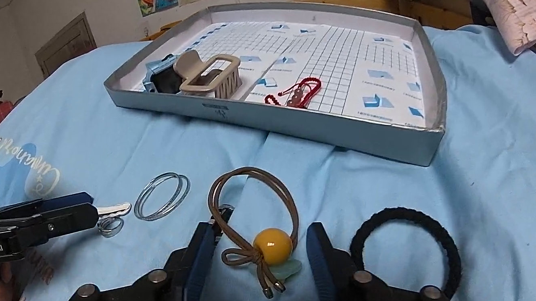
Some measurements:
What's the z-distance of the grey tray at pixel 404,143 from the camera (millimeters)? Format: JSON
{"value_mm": 135}
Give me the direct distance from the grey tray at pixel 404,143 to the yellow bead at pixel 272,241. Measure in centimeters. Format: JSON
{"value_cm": 10.1}
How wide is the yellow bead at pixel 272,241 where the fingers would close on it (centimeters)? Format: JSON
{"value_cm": 1.5}
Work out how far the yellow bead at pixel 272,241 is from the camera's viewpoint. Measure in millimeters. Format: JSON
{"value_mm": 108}
